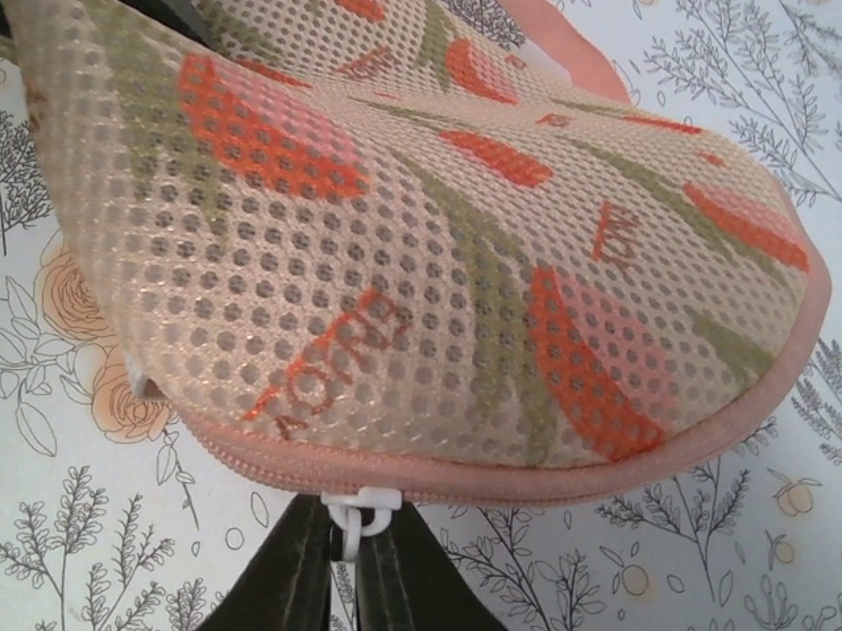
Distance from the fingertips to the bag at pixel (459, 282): 45mm.
